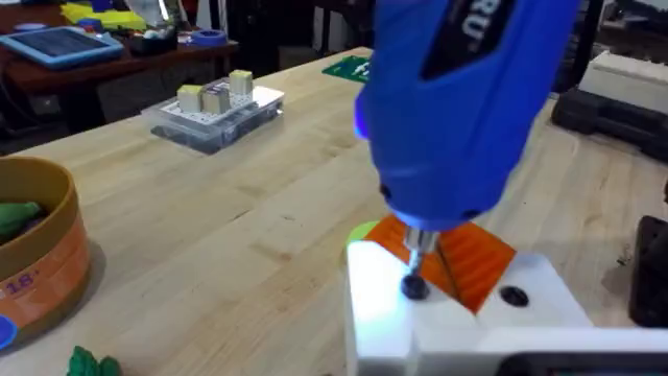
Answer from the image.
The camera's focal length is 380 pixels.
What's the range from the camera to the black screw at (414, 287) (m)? The black screw at (414, 287) sits about 0.093 m away.
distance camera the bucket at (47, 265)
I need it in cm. 27.3 cm, roughly.
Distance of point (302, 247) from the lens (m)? The camera is 0.395 m from point (302, 247).
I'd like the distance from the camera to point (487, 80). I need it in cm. I'd say 7.6 cm.
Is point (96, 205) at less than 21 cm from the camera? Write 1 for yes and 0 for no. 0
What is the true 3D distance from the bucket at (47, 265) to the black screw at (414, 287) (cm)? I'd say 28.9 cm.
